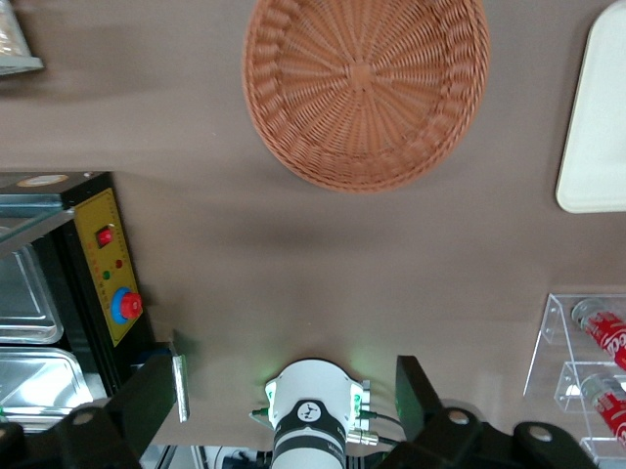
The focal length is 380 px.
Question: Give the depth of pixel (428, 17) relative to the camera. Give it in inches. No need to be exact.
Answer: Close to 18 in.

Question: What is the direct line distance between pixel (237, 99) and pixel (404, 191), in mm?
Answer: I get 273 mm.

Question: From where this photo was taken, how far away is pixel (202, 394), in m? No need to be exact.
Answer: It's about 0.77 m away.

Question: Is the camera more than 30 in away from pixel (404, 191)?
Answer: no

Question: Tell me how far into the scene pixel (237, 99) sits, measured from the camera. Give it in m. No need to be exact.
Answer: About 0.52 m from the camera.

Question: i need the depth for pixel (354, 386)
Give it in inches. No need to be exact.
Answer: The depth is 27 in.

